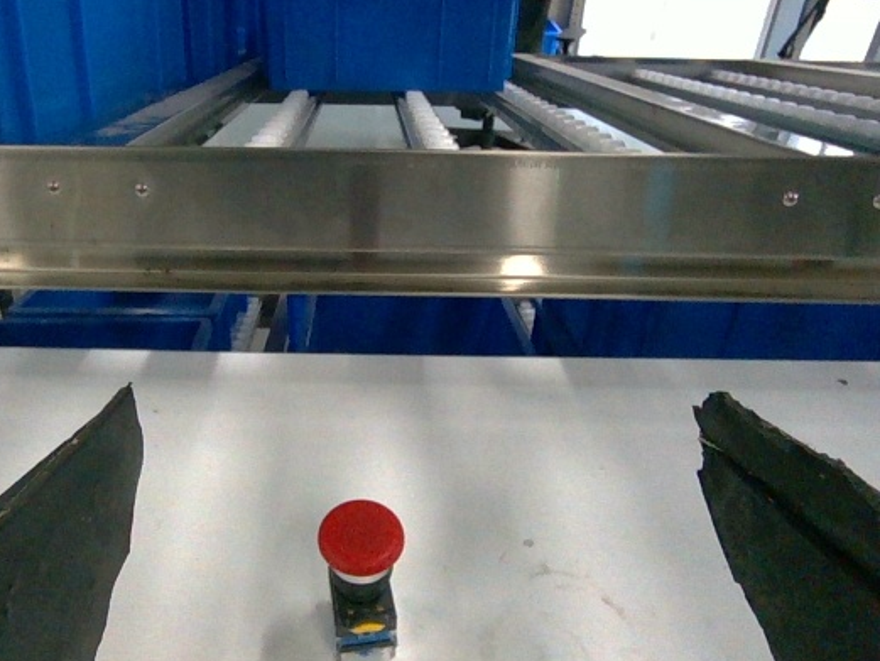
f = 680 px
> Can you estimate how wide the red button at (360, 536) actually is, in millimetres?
37mm
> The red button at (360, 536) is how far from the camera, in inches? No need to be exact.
12in
